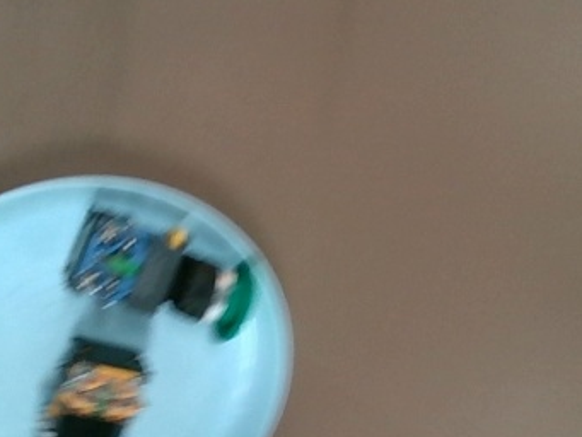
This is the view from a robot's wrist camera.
Not the pixel distance, the real one: how far is the spot at pixel (528, 57) from the spot at pixel (185, 110)? 7.4in
Depth of the spot at pixel (174, 268) from the viewer? 10.9in
camera to the spot at pixel (396, 207) distance pls 13.8in
Is the spot at pixel (185, 110) less than 20in away from where the picture was taken? (yes/no) Yes
The spot at pixel (417, 72): less than 33in from camera? (yes/no) Yes
Give an estimate of the distance between the spot at pixel (289, 145) and the spot at pixel (417, 72). 3.0in
Check whether the distance from the camera to the spot at pixel (289, 145) is below 20in. (yes/no) Yes
Estimate depth: the spot at pixel (352, 31). 12.5in
